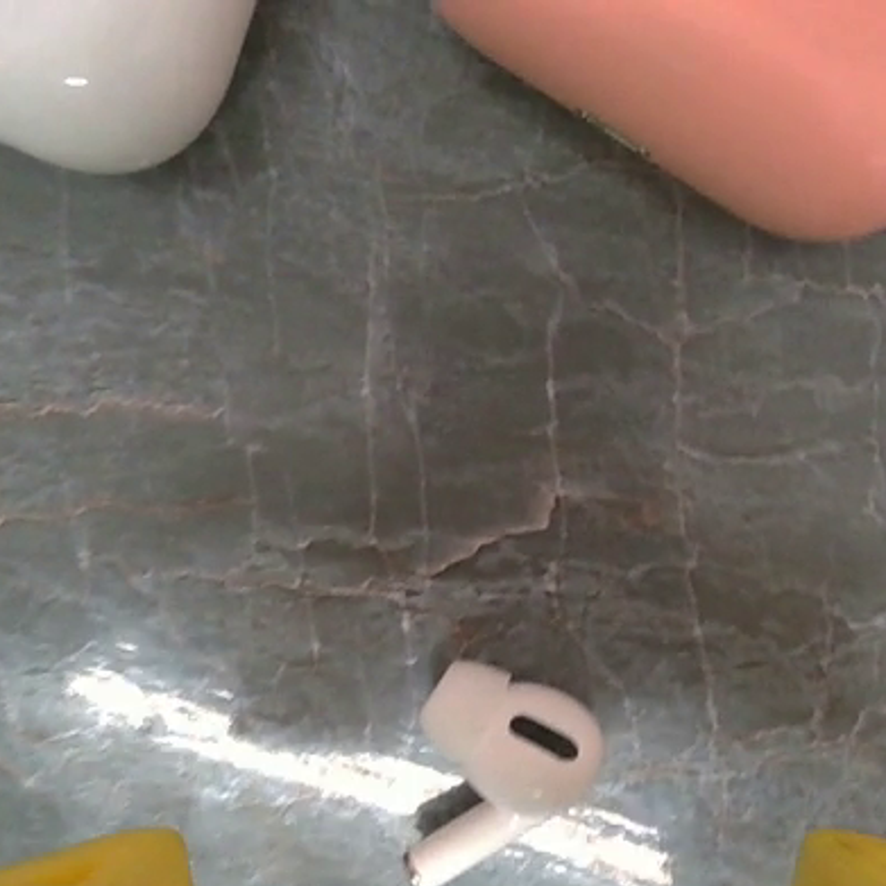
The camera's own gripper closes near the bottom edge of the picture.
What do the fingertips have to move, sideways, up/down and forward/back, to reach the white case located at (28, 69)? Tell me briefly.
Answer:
About 0.043 m left, 0.076 m up and 0.024 m forward.
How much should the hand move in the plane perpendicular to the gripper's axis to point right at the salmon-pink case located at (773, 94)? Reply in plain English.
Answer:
0.025 m right and 0.074 m up to line up with the salmon-pink case located at (773, 94).
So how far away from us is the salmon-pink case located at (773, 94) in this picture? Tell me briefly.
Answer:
0.077 m.
